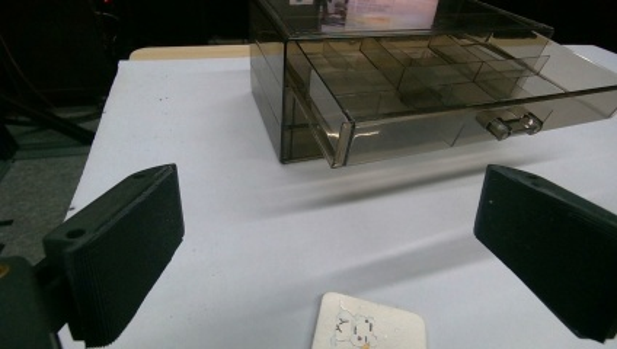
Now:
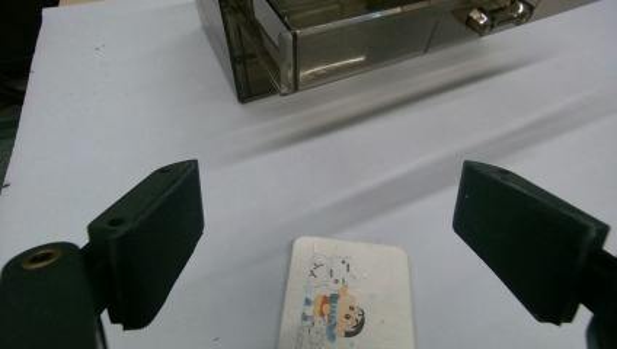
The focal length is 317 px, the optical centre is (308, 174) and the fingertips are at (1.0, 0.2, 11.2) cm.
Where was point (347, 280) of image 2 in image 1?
[369, 339]
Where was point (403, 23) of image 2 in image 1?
[437, 123]
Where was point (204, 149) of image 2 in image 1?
[246, 200]
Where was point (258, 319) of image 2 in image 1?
out of view
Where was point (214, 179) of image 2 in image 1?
[253, 229]
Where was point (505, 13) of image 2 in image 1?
[519, 124]
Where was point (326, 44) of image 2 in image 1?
[375, 134]
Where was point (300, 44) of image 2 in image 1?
[356, 133]
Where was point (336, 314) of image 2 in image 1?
out of view
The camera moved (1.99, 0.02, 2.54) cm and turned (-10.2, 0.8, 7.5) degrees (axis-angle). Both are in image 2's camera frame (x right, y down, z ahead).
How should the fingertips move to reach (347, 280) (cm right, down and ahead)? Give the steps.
Same point in image 1: (369, 339)
Lens distortion: small
Corrected for the turn = (369, 339) rotated by (10.2, -0.8, -7.5) degrees = (376, 264)
Shift in x = 376 - 347 = 29 px
Pixels from centre = 376 - 308 = 68 px
Depth = (focal length · move right - pixels from centre · move ahead) / shift = (317 · 1.99 - 68 · 2.54) / 29 = (630.83 - 172.72) / 29 = 458.11 / 29 = 15.8 cm
Right of the camera = (x - centre x) · depth / focal length = (347 - 308) · 15.8 / 317 = 1.9 cm
Down from the camera = (y - centre y) · depth / focal length = (280 - 174) · 15.8 / 317 = 5.3 cm
Offset = (right, down, depth) - fingertips = (1.9, 5.3, 15.8) - (1.0, 0.2, 11.2) = (0.9, 5.1, 4.6) cm
Would the fingertips close on that exact spot? no
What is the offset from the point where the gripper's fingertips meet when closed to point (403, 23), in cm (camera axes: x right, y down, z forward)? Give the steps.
Same point in image 1: (437, 123)
Lens distortion: small
Corrected for the turn = (437, 123) rotated by (10.2, -0.8, -7.5) degrees = (426, 46)
Shift in x = 426 - 403 = 23 px
Pixels from centre = 426 - 308 = 118 px
Depth = (focal length · move right - pixels from centre · move ahead) / shift = (317 · 1.99 - 118 · 2.54) / 23 = (630.83 - 299.72) / 23 = 331.11 / 23 = 14.4 cm
Right of the camera = (x - centre x) · depth / focal length = (403 - 308) · 14.4 / 317 = 4.3 cm
Down from the camera = (y - centre y) · depth / focal length = (23 - 174) · 14.4 / 317 = -6.9 cm
Offset = (right, down, depth) - fingertips = (4.3, -6.9, 14.4) - (1.0, 0.2, 11.2) = (3.3, -7.1, 3.2) cm
Would the fingertips close on that exact spot? no
